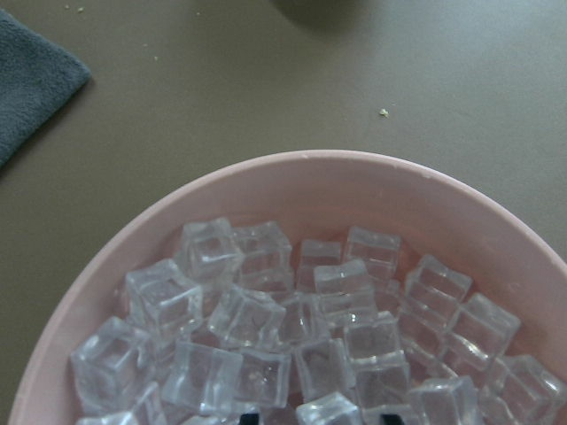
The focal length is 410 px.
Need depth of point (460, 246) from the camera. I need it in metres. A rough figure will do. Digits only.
0.18
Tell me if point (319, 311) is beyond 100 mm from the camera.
Yes.
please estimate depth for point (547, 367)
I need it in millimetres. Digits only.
167
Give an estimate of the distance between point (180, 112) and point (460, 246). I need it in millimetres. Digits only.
188
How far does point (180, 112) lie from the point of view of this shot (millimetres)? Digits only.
268
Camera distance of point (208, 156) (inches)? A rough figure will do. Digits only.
10
